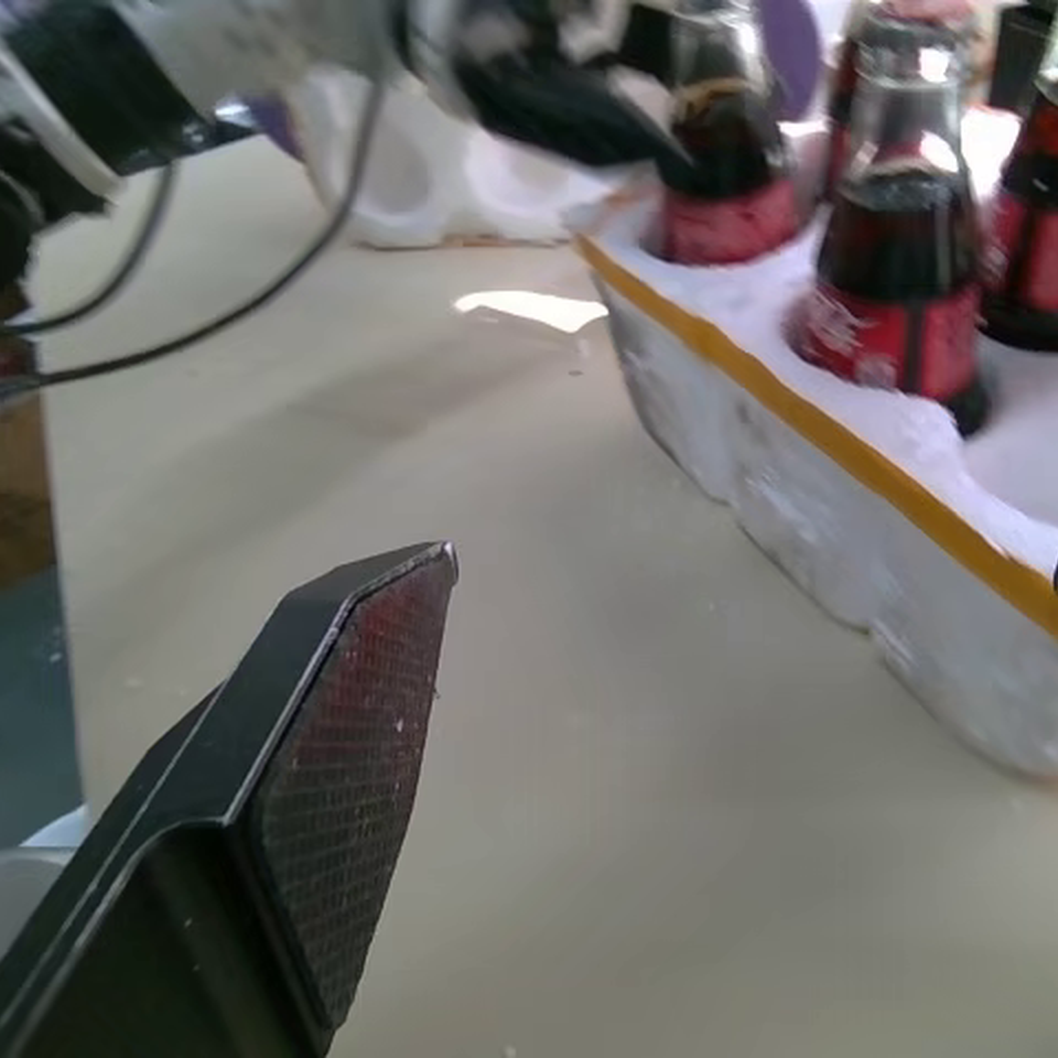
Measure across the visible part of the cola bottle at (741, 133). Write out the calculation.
True size ~ 3.7 cm
Endpoints: (673, 133), (781, 133)
Size in the image = 781 - 673 = 108 px
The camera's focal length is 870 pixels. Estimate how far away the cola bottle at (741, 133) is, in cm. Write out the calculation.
Distance from the camera = focal length * true size / size in the image = 870 * 3.7 / 108 = 29.8 cm
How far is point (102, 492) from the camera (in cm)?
43.4
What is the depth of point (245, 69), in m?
0.300
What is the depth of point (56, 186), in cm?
30.1
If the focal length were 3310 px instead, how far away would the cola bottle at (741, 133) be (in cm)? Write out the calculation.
Distance from the camera = focal length * true size / size in the image = 3310 * 3.7 / 108 = 113.4 cm
